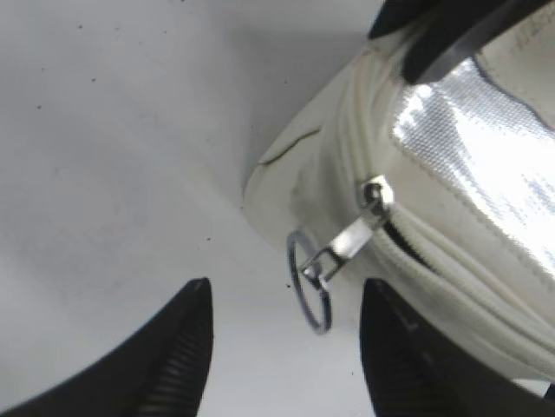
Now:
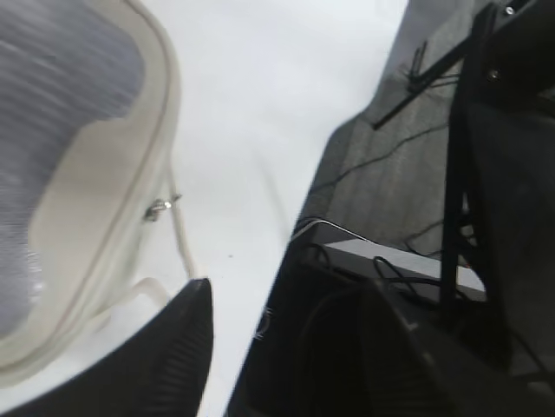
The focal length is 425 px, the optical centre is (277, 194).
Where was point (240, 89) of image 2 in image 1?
out of view
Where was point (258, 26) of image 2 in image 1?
out of view
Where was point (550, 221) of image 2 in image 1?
out of view
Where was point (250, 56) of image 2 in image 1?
out of view
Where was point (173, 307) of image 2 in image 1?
on the gripper
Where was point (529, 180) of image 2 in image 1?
out of view
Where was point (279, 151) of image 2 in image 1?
out of view
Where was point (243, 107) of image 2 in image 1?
out of view
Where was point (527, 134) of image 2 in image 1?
out of view
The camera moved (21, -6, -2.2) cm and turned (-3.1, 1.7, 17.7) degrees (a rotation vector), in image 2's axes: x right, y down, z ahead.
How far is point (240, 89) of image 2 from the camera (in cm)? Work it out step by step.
Match in image 1: out of view, so can't triangulate
Depth ~ 34.6 cm
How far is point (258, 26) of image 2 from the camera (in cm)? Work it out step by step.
Match in image 1: out of view, so can't triangulate
Depth ~ 36.0 cm
